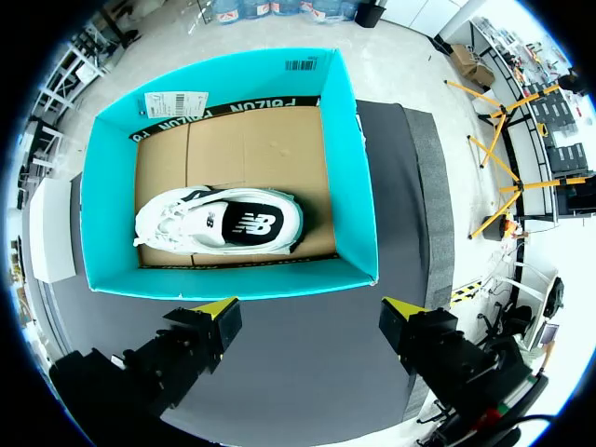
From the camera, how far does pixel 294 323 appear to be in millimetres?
324

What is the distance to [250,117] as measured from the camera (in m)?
0.30

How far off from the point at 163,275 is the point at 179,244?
0.08m

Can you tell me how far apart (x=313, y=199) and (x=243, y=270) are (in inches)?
6.17

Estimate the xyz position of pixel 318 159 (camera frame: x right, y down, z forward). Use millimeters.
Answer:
(11, -118, 317)

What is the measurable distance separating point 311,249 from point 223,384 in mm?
382

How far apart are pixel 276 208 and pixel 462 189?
1608 mm

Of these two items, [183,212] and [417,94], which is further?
[417,94]

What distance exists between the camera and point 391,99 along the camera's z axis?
114.0cm

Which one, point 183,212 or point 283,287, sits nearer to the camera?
point 283,287

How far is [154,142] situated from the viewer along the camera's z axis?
0.901 ft

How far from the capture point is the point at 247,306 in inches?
12.36

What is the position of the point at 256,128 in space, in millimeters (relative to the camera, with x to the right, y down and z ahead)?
(-97, -180, 304)

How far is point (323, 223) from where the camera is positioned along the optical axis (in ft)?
1.05

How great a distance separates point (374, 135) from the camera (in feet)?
1.10

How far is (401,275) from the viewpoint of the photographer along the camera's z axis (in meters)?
0.35

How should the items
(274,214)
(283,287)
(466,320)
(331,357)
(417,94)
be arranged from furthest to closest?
(466,320)
(417,94)
(331,357)
(274,214)
(283,287)

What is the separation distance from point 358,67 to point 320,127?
1.39m

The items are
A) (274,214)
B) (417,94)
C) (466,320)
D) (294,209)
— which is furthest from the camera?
(466,320)

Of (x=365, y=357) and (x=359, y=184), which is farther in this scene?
(x=365, y=357)

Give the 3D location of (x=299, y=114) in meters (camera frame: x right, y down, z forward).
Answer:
(-0.022, -0.209, 0.311)

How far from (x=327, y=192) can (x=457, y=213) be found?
142.3cm

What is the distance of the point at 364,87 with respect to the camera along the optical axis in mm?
1114
